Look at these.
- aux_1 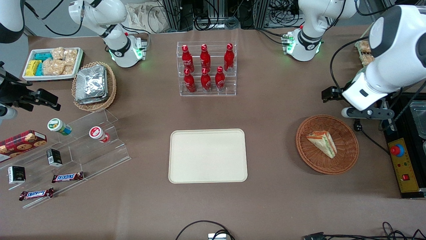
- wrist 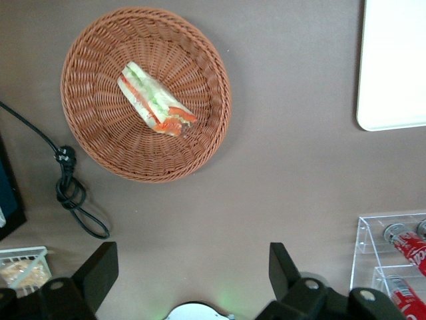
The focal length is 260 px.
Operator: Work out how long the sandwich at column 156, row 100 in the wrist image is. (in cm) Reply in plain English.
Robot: Measured end to end, the sandwich at column 156, row 100 in the wrist image is approximately 13.9 cm.
